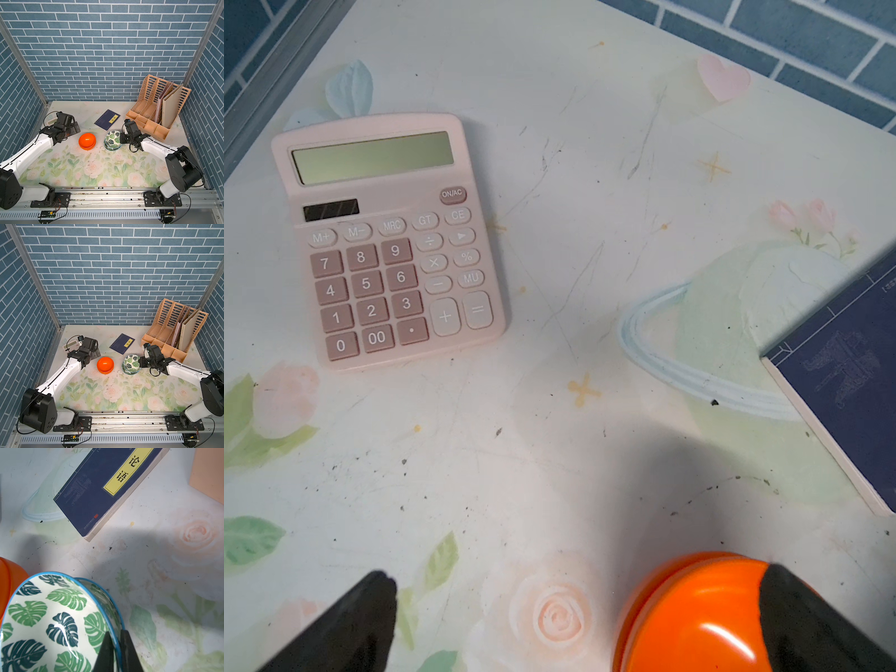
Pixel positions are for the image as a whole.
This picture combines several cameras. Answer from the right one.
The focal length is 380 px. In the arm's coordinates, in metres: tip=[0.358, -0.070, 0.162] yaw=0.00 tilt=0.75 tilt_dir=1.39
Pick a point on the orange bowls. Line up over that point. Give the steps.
Orange bowls: pixel (690, 617)
Going straight down, the gripper lands at: (540, 503)
Error right in the picture ≈ 0.080 m
Error up in the picture ≈ -0.052 m
Picture right, in the arm's axes = (cos(yaw), sin(yaw)) = (cos(0.00), sin(0.00)) = (1.000, 0.000)
Picture up, in the arm's axes = (-sin(yaw), cos(yaw)) = (0.000, 1.000)
Move = error right × picture right + error up × picture up = 0.080 × (1.000, 0.000) + (-0.052) × (0.000, 1.000) = (0.080, -0.052) m
Target = tip + move = (0.358, -0.070) + (0.080, -0.052) = (0.438, -0.122) m
Length of the move = √(0.080² + (-0.052)²) = 0.095 m
Lined up before the move (within 0.02 m)? 0.095 ≥ 0.02, so no
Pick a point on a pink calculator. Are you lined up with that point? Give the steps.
Pink calculator: pixel (387, 238)
Going straight down, the gripper lands at: (540, 503)
Error right in the picture ≈ -0.103 m
Error up in the picture ≈ 0.155 m
Picture right, in the arm's axes = (cos(yaw), sin(yaw)) = (cos(0.00), sin(0.00)) = (1.000, 0.000)
Picture up, in the arm's axes = (-sin(yaw), cos(yaw)) = (0.000, 1.000)
Move = error right × picture right + error up × picture up = -0.103 × (1.000, 0.000) + 0.155 × (0.000, 1.000) = (-0.103, 0.155) m
Target = tip + move = (0.358, -0.070) + (-0.103, 0.155) = (0.255, 0.085) m
Length of the move = √((-0.103)² + 0.155²) = 0.186 m
Lined up (within 0.02 m)? 0.186 ≥ 0.02, so no
